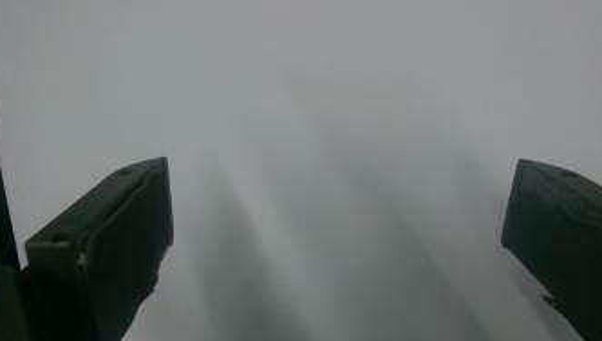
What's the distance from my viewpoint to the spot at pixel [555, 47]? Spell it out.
One hundred sixty-one millimetres
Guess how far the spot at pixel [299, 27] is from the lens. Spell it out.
One hundred seventy-one millimetres
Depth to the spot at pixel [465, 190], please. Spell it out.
One hundred thirty-two millimetres
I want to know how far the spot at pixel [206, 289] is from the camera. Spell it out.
One hundred nineteen millimetres
